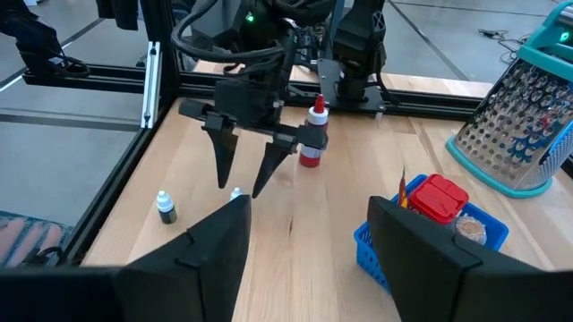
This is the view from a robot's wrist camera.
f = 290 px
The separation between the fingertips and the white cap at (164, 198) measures 0.281 m.
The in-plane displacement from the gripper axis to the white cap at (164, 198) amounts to 0.154 m left and 0.107 m down.
